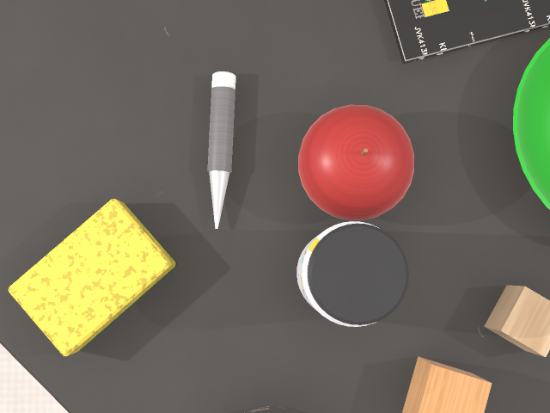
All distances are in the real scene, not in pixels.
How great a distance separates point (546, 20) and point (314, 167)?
0.219 m

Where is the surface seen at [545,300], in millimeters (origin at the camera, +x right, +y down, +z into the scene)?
(183, 64, 440)

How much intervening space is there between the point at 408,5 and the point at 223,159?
179 millimetres

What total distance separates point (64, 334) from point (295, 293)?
161 mm

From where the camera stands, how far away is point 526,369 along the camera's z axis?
469 mm

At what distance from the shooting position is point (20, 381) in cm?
118.9

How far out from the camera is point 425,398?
0.427m

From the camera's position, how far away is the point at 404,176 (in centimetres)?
42.1

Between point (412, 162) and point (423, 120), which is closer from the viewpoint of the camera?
point (412, 162)

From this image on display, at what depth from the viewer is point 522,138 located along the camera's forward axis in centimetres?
46.1

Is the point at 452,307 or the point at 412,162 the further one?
the point at 452,307

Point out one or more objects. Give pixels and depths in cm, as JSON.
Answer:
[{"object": "cube", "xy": [527, 319], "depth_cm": 43.9}, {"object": "marker", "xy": [221, 138], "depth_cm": 46.7}, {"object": "jar", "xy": [353, 274], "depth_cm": 37.0}, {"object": "sponge", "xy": [92, 277], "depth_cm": 44.1}]

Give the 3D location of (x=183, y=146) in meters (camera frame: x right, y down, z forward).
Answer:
(-0.067, -0.044, 0.483)

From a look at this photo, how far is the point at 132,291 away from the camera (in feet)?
1.445

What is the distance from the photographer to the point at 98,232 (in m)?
0.444

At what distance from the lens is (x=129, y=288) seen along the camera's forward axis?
440 mm

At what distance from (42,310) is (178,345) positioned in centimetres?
9.6
